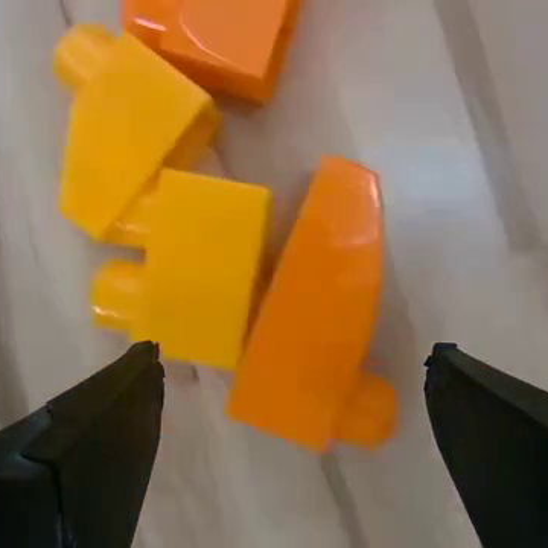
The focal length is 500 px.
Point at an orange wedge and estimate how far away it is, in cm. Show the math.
Position in the image: (317, 323)
Endpoints: (297, 443), (382, 226)
Apparent size = √((382 − 297)² + (443 − 226)²) = 233 px
Real size ≈ 7.8 cm
Distance from the camera = focal length × real size / apparent size = 500 × 7.8 / 233 = 16.7 cm
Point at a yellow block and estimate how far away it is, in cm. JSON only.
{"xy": [192, 270], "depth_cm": 16.7}
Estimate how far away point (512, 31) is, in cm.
18.7
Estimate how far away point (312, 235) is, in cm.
16.4
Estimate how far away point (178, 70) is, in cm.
17.3
